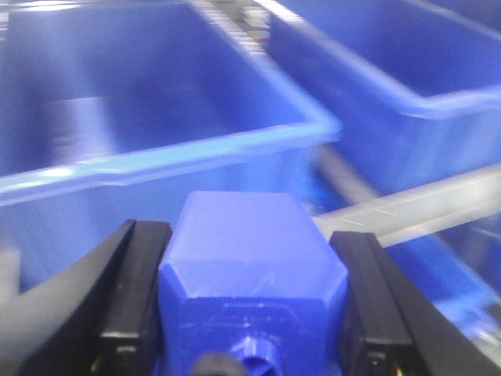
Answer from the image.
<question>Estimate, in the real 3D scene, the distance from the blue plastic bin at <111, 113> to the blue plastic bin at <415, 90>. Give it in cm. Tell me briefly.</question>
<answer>It's about 62.7 cm.</answer>
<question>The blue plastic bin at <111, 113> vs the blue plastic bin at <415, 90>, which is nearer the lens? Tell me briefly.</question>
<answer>Closer: the blue plastic bin at <111, 113></answer>
